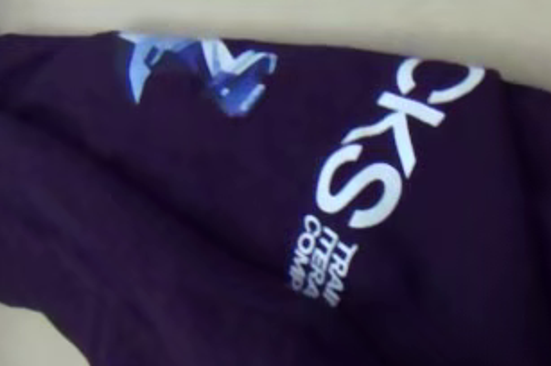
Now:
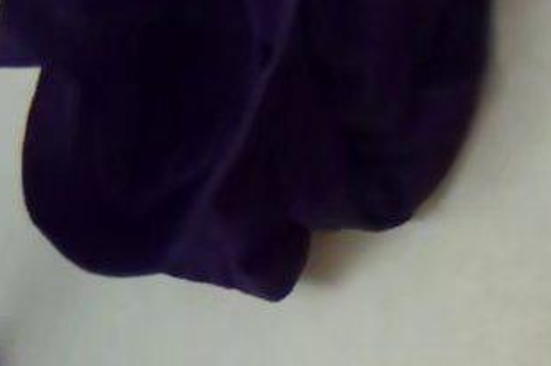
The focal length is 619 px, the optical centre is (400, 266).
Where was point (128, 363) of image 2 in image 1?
out of view
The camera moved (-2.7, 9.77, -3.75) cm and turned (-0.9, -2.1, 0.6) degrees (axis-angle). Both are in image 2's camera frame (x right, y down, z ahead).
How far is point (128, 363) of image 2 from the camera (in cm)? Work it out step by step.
Match in image 1: out of view, so can't triangulate
Estimated depth ≈ 41.6 cm
